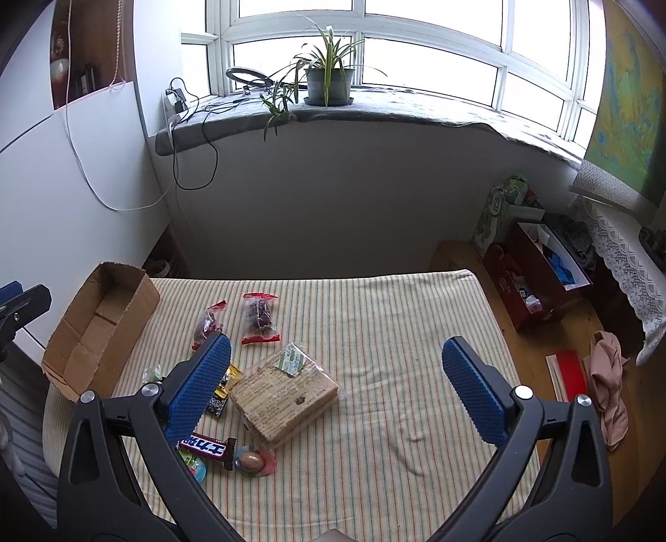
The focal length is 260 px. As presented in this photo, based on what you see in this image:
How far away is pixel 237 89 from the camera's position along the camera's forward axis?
1.073m

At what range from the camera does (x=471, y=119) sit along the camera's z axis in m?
0.664

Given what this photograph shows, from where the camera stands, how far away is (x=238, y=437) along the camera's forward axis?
0.775ft

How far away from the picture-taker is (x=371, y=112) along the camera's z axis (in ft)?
1.867

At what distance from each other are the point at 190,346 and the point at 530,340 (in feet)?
2.706

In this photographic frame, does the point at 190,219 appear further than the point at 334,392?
Yes

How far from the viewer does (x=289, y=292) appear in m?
0.398

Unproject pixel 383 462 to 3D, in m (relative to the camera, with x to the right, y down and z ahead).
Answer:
(0.055, 0.223, 0.221)

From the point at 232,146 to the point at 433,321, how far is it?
25.17 inches

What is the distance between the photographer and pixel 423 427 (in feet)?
0.818

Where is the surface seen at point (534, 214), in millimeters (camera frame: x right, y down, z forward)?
(672, -168, 654)

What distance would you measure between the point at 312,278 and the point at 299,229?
23.3 centimetres

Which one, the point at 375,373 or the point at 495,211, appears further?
the point at 495,211

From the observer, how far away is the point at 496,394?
6.3 centimetres

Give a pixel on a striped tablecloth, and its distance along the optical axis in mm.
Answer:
(396, 332), 349 mm

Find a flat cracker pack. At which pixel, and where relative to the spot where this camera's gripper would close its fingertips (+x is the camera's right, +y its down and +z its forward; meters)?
(283, 395), offset (-0.057, 0.108, 0.122)

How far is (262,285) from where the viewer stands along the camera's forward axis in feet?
1.341

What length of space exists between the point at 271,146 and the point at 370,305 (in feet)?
1.628

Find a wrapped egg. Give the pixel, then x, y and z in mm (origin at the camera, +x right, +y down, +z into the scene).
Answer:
(252, 460), at (-88, 212, 207)

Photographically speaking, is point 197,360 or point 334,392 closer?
point 197,360

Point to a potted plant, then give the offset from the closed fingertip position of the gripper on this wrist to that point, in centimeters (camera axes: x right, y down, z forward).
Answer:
(327,79), offset (-1.8, -49.1, 38.3)
